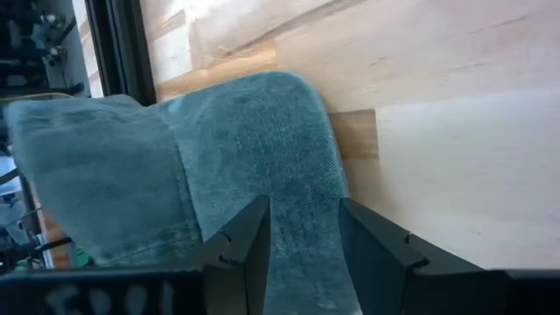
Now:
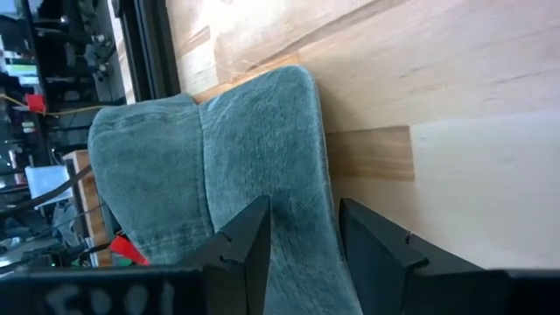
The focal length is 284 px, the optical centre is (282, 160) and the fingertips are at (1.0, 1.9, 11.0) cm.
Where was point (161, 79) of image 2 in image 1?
[132, 62]
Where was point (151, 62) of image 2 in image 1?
[121, 45]
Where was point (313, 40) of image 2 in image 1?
[290, 29]
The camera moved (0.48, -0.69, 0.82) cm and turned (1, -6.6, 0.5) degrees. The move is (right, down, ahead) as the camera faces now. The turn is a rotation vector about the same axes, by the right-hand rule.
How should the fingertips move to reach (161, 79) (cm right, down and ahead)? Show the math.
Match in image 1: (132, 62)
Lens distortion: small, but the shift is too small to rely on once the turn is undone
Depth by eye ≈ 25.1 cm
Right of the camera = (x - centre x) * depth / focal length = (161 - 282) * 25.1 / 284 = -10.7 cm
Down from the camera = (y - centre y) * depth / focal length = (79 - 160) * 25.1 / 284 = -7.2 cm
Offset = (right, down, depth) - fingertips = (-10.7, -7.2, 25.1) - (1.0, 1.9, 11.0) = (-11.7, -9.1, 14.1) cm
If I closed now, would that point be between the fingertips? no
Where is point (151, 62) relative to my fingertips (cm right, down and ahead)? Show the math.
Match in image 1: (121, 45)
Lens distortion: small, but the shift is too small to rely on once the turn is undone
Depth by eye ≈ 24.9 cm
Right of the camera = (x - centre x) * depth / focal length = (151 - 282) * 24.9 / 284 = -11.5 cm
Down from the camera = (y - centre y) * depth / focal length = (62 - 160) * 24.9 / 284 = -8.6 cm
Offset = (right, down, depth) - fingertips = (-11.5, -8.6, 24.9) - (1.0, 1.9, 11.0) = (-12.5, -10.5, 13.9) cm
If I closed now, would that point be between the fingertips? no
